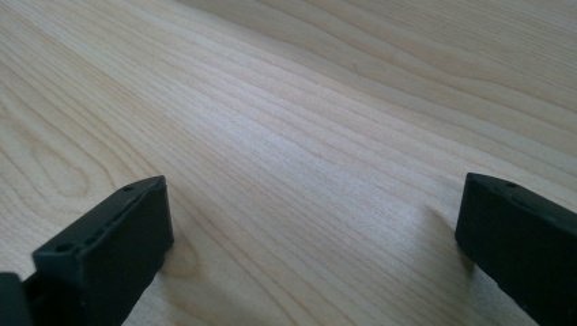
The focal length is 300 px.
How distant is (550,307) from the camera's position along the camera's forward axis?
0.060m

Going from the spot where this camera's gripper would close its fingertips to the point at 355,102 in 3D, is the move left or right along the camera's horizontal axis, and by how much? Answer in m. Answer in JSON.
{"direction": "right", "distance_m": 0.020}

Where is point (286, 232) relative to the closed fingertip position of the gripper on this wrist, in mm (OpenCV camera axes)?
(-9, 17, -13)

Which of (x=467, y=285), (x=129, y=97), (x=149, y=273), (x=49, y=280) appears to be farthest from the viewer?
(x=129, y=97)

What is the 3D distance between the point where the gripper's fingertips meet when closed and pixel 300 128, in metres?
0.021

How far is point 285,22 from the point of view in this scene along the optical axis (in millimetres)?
146

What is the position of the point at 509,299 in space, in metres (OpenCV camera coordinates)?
(0.069, 0.043, 0.091)

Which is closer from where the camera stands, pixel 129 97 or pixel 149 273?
pixel 149 273

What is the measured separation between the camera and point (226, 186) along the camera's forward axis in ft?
0.351

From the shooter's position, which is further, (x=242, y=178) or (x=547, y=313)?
(x=242, y=178)

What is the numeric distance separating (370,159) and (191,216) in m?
0.068

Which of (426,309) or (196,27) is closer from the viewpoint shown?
(426,309)

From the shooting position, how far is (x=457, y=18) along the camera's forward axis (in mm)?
148

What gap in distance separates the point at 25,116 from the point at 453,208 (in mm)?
170

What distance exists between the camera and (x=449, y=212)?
0.103 meters

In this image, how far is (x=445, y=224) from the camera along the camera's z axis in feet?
0.333

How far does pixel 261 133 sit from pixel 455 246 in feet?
0.260

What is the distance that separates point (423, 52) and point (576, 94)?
0.066m

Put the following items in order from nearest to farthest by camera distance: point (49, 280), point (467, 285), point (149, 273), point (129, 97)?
point (49, 280), point (149, 273), point (467, 285), point (129, 97)

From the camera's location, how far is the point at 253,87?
127 millimetres

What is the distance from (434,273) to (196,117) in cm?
10.3

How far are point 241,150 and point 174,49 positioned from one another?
0.064m

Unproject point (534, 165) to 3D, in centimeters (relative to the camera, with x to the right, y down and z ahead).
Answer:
(9.4, 0.1, 11.2)

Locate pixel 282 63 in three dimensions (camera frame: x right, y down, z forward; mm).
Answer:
(-3, -45, 134)

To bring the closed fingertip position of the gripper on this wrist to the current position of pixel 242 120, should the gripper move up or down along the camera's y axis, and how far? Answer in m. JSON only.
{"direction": "up", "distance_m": 0.024}

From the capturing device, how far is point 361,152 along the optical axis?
0.372 ft

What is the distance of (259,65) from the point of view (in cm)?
13.3
